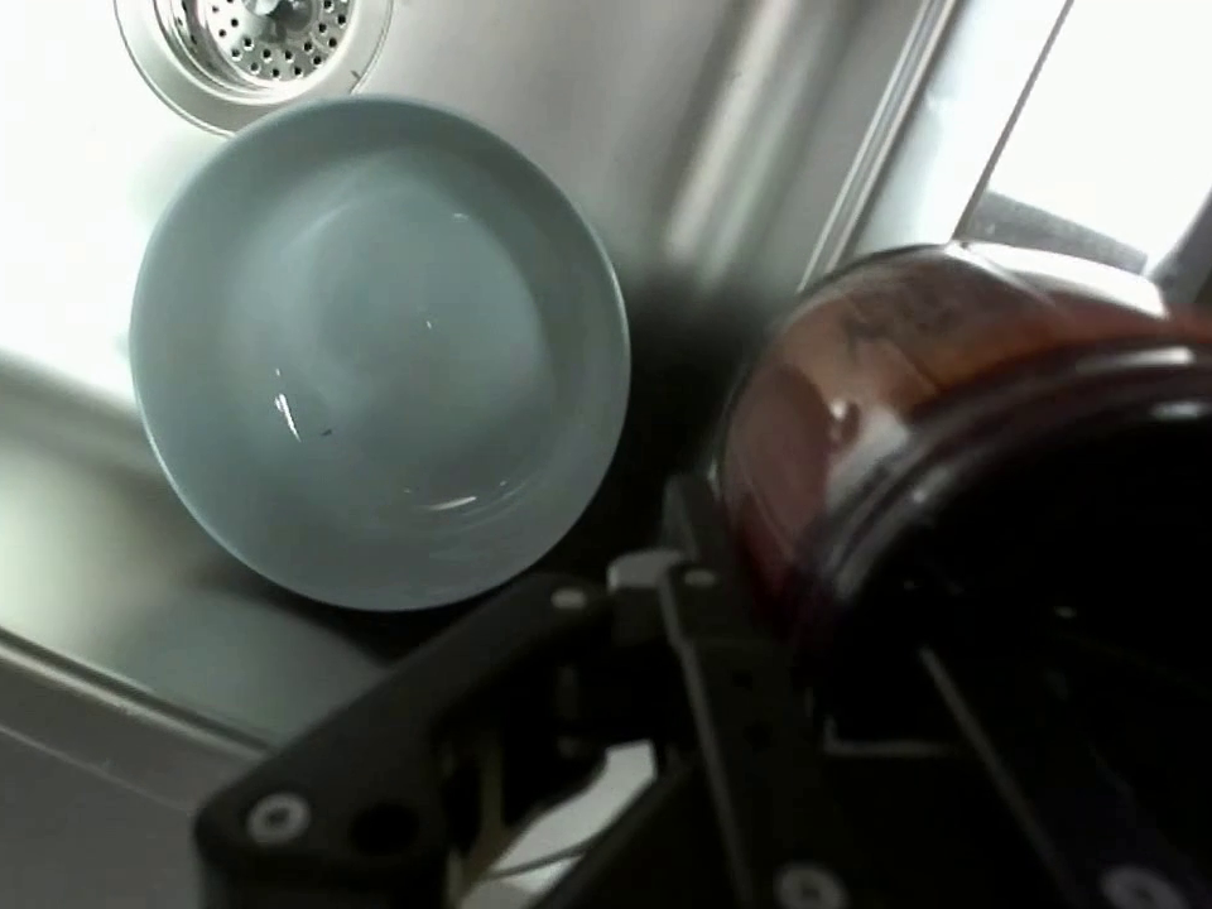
Please work out how wide the pale blue bowl located at [379, 330] is. In mm, please. Leave out the unit.
=> 196
What distance is the drain located at [232, 58] from the camera at? In mm, please. Leave out the unit.
=> 376
Need depth of the pale blue bowl located at [379, 330] from the camera. In mm, please. Leave out the unit.
=> 379
